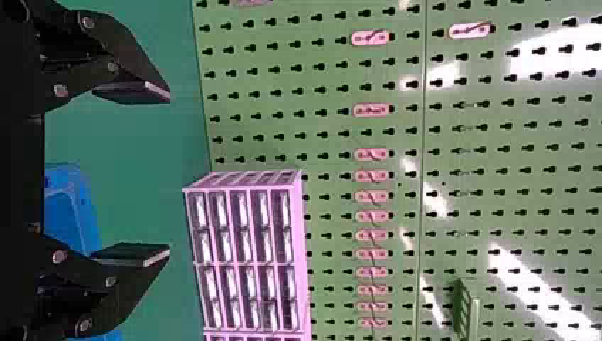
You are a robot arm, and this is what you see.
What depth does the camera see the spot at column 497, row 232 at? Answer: 73.2 cm
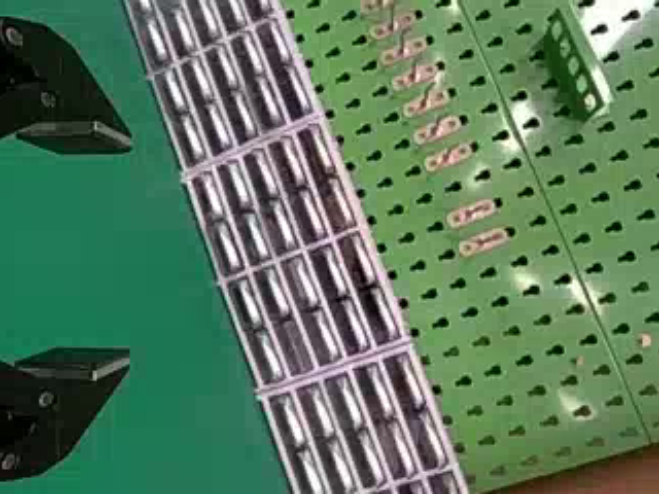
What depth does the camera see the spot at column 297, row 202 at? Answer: 61.1 cm
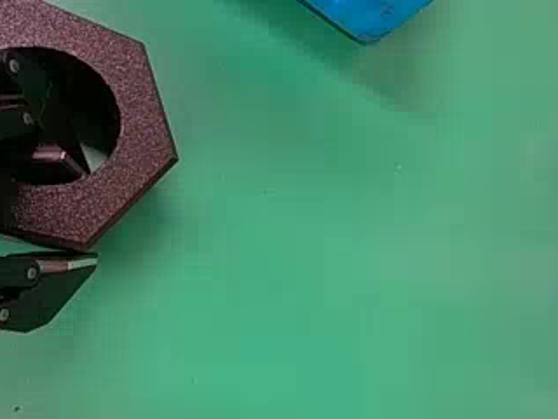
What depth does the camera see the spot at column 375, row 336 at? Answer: 26.9 cm
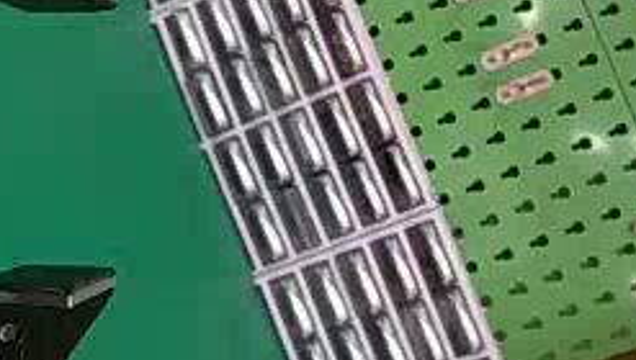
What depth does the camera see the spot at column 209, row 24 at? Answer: 63.9 cm
